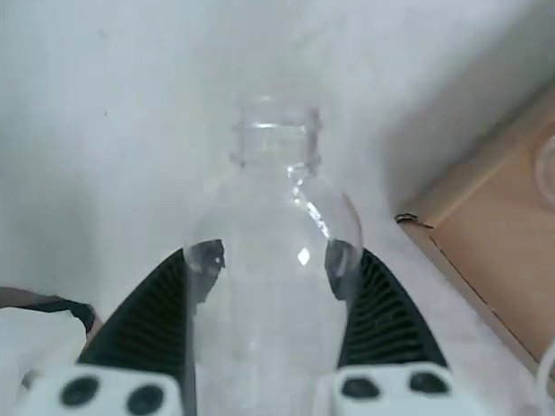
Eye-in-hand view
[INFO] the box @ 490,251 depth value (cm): 19.9
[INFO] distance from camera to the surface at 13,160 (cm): 22.7
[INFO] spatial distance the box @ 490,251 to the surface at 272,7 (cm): 17.0
